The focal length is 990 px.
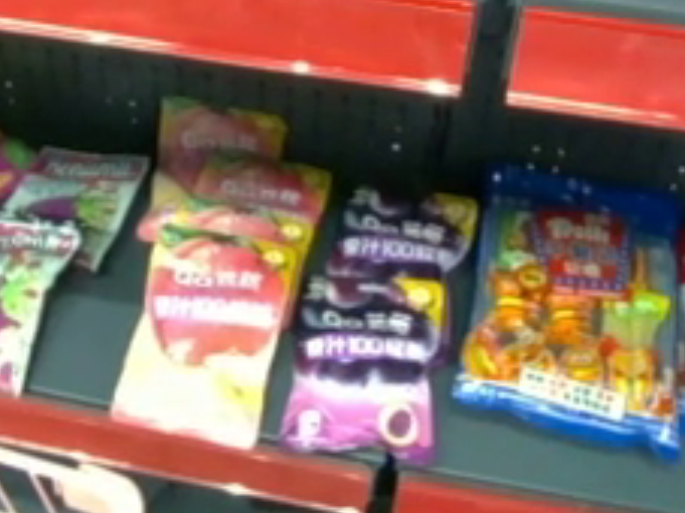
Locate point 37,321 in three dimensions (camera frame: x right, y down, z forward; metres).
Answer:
(-0.230, 0.049, 0.740)

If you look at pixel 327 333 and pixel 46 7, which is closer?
pixel 46 7

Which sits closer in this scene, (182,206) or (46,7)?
(46,7)

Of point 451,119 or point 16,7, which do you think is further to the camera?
point 451,119

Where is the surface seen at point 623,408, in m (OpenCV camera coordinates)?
(0.198, 0.108, 0.730)

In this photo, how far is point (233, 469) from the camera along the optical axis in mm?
725

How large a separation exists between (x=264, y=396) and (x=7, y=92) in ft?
1.27

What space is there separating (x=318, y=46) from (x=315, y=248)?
41.9 cm

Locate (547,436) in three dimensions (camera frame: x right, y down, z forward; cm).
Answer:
(14.7, 12.9, 73.7)

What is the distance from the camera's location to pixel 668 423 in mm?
729

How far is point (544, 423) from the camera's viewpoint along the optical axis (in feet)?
2.42

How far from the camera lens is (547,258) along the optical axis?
0.80 m

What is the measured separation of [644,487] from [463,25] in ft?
1.44

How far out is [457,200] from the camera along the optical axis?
0.85m

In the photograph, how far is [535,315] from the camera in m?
0.77

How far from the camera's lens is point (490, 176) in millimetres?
849

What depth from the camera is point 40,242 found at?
77.8 centimetres

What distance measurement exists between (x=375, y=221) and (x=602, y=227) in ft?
0.60

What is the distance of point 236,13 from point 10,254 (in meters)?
0.43

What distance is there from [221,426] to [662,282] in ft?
1.18

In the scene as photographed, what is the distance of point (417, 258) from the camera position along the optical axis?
815 millimetres
